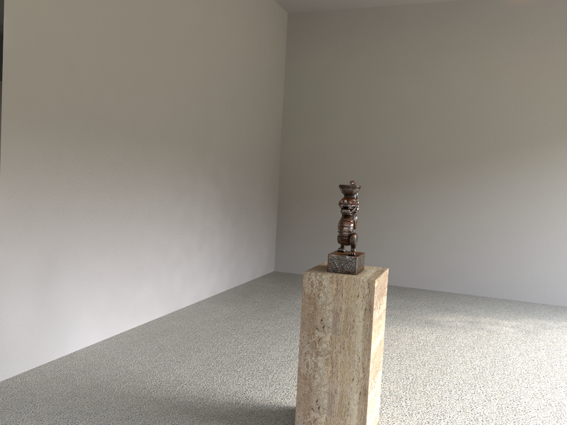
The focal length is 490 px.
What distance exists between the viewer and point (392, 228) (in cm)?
531

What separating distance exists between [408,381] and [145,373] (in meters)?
1.43

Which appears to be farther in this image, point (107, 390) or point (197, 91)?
point (197, 91)

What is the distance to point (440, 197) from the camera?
5126 millimetres

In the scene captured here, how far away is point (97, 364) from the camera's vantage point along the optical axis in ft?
8.81

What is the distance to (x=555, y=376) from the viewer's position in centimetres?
288

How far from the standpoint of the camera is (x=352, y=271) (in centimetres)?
196

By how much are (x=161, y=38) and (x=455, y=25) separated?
10.3 feet

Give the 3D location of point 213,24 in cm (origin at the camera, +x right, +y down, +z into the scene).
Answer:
(-59, -153, 410)

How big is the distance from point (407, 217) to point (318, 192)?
103 centimetres

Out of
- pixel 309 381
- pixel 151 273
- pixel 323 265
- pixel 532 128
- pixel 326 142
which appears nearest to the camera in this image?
pixel 309 381

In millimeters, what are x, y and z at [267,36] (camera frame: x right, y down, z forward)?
(-166, -1805, 5168)

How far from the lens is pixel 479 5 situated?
16.2ft

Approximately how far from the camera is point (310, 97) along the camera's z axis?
5.59m

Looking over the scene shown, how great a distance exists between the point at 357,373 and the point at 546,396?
52.8 inches

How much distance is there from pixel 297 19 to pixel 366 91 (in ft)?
3.91

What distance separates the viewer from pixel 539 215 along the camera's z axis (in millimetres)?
4806

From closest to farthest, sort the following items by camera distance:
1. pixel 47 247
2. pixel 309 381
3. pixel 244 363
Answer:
1. pixel 309 381
2. pixel 47 247
3. pixel 244 363

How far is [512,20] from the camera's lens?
484 centimetres

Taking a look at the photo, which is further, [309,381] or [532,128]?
[532,128]

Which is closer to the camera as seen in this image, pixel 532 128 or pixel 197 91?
pixel 197 91

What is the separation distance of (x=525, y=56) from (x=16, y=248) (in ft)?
15.4

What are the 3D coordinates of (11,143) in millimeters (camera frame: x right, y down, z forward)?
(-1319, -310, 2379)
